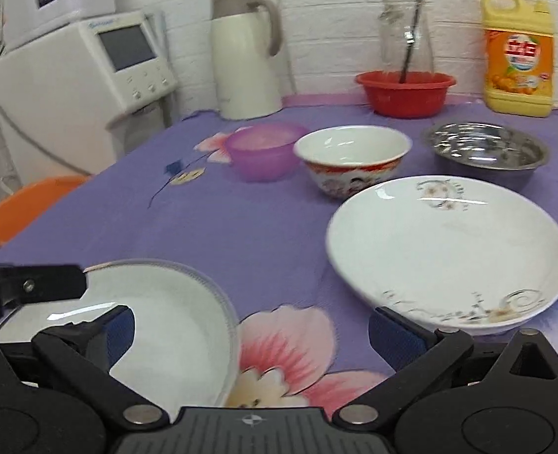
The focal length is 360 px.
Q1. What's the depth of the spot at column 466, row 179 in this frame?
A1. Around 29.2 cm

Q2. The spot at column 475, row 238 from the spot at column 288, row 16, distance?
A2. Around 62.6 cm

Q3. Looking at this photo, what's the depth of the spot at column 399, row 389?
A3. Around 6.7 cm

